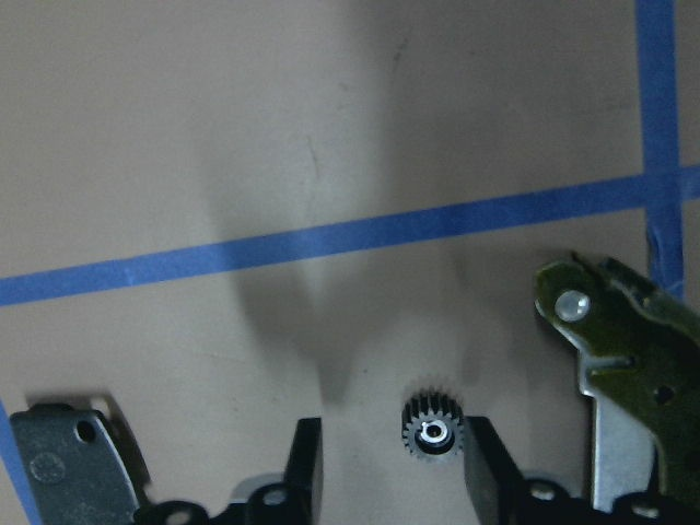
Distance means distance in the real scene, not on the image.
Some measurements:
What is the Euclidean distance between pixel (x=561, y=506) and pixel (x=33, y=94)? No need to be exact. Tell me briefly.
18 centimetres or so.
camera to pixel (x=534, y=441) distance pls
No need to be exact. Tell me briefly.
Roughly 18 centimetres from the viewpoint.
Is the separation between pixel (x=368, y=146) and the camera under 7.3 centimetres?
no
What is the distance between the camera and pixel (x=352, y=103)? No need to be exact. Tell me briefly.
About 15 centimetres.
How far is pixel (x=314, y=463) to pixel (x=352, y=103)? No need to be exact. Tell me briefly.
roughly 10 centimetres
Compared with pixel (x=114, y=416), is pixel (x=561, y=506) farther from the camera?
no
